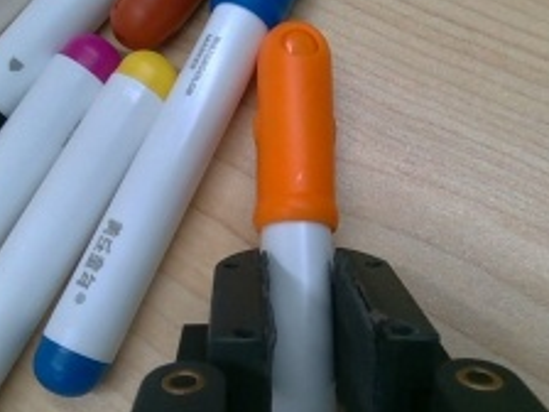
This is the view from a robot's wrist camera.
For the orange marker located at 297,212 versus the orange-capped marker located at 292,67 in the camera frame, the vertical direction is down.
Horizontal move in the image needed to bring the blue-capped marker located at 143,221 to the orange marker located at 297,212: right.
Moving the orange-capped marker located at 292,67 over to the blue-capped marker located at 143,221 requires a horizontal shift in the frame to the left.
